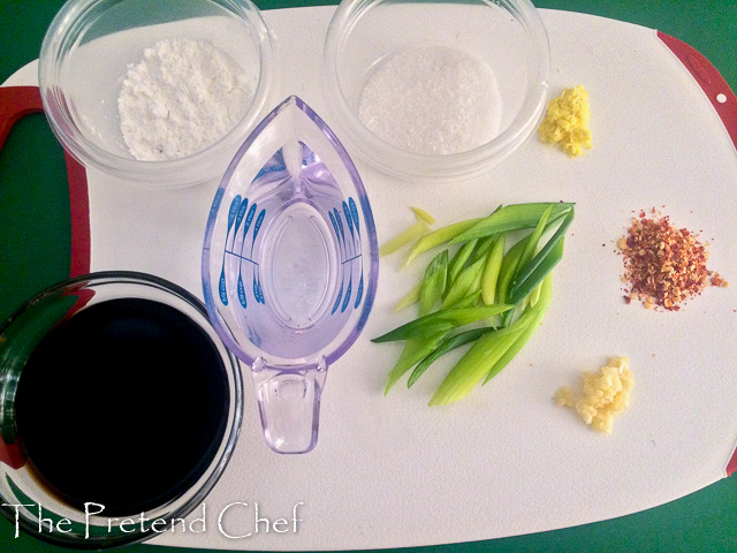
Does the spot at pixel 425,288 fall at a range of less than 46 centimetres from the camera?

yep

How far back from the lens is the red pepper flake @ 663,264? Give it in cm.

24.3 centimetres from the camera.

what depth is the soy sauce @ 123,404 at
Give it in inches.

Roughly 8.7 inches from the viewpoint.

